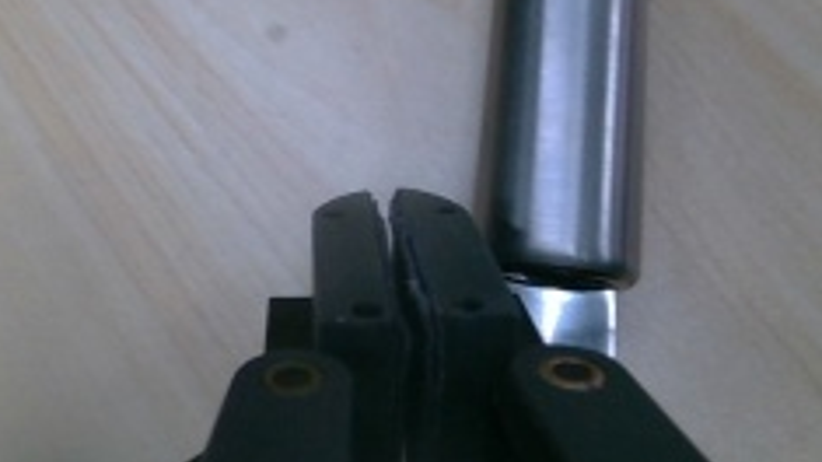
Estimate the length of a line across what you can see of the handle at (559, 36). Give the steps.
Actual size ≈ 1.9 cm
Opposite edges: (501, 36), (634, 38)
Size in pixels = √((634 − 501)² + (38 − 36)²) = 133 px
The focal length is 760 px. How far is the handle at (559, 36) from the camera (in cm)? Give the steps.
Depth = focal length × actual size ÷ size in pixels = 760 × 1.9 ÷ 133 = 10.9 cm
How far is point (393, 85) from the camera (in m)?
0.13
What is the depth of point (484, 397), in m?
0.07
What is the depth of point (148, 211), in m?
0.13
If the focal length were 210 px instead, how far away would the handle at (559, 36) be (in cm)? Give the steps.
Depth = focal length × actual size ÷ size in pixels = 210 × 1.9 ÷ 133 = 3.0 cm
